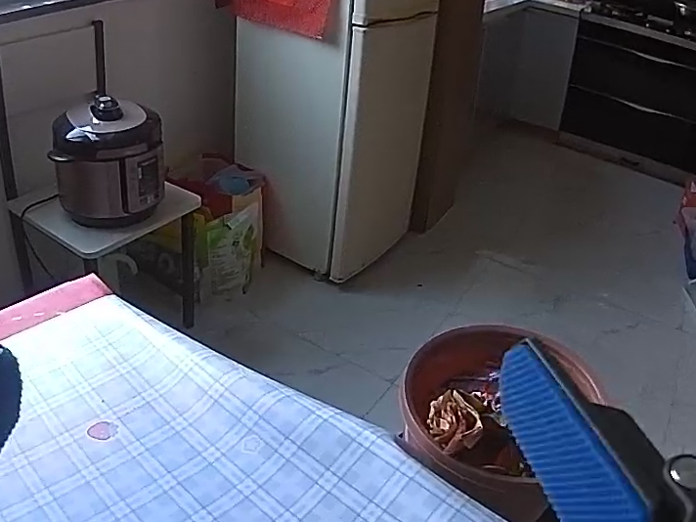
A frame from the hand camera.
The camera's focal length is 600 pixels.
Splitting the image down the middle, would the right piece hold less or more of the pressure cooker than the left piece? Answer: less
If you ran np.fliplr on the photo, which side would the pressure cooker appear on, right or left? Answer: right
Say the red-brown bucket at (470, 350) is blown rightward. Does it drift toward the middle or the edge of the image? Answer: the edge
